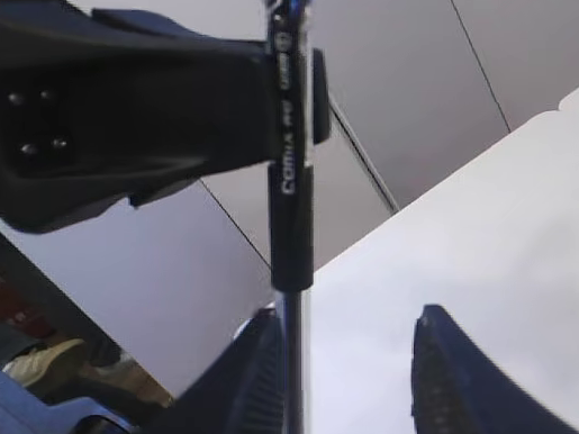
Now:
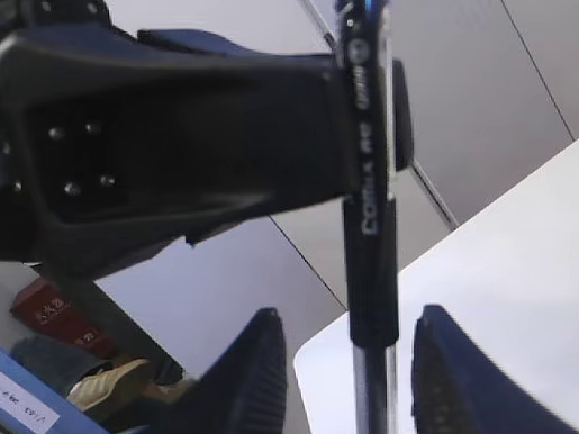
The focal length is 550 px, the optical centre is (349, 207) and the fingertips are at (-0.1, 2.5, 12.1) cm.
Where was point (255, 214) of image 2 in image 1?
[194, 175]
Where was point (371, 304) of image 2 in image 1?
[289, 255]
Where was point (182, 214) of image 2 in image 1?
[129, 173]
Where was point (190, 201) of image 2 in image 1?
[136, 162]
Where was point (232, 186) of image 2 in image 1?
[172, 150]
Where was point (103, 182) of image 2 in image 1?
[56, 145]
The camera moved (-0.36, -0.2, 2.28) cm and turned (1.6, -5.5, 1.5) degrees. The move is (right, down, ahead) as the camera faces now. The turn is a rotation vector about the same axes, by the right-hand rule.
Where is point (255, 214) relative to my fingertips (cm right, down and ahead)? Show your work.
Match in image 1: (194, 175)
Lens distortion: too large to triangulate
Depth ≈ 10.1 cm
Right of the camera = (x - centre x) · depth / focal length = (255 - 349) · 10.1 / 550 = -1.7 cm
Down from the camera = (y - centre y) · depth / focal length = (214 - 207) · 10.1 / 550 = 0.1 cm
From the fingertips = (right, down, depth) - fingertips = (-1.7, 0.1, 10.1) - (-0.1, 2.5, 12.1) = (-1.6, -2.4, -2.0) cm
Between the fingers? no
